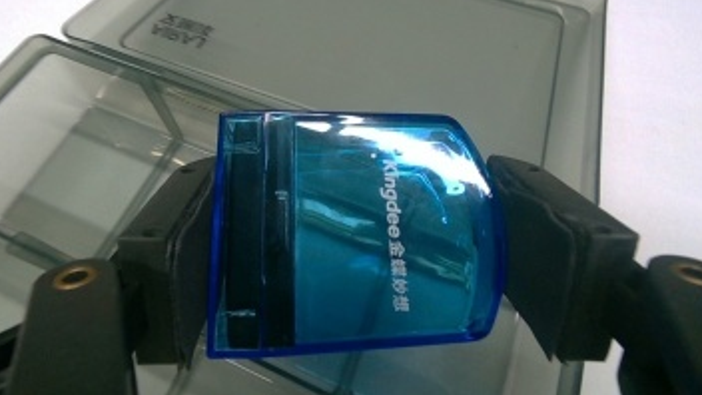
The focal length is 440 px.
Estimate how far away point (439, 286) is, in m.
0.07
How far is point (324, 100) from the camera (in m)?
0.19
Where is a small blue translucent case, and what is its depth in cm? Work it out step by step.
Position in the image: (357, 244)
Opposite edges: (214, 234), (501, 234)
Size in the image = 501 − 214 = 287 px
Actual size ≈ 5.2 cm
Depth = focal length × actual size ÷ size in the image = 440 × 5.2 ÷ 287 = 8.0 cm
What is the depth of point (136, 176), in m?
0.17
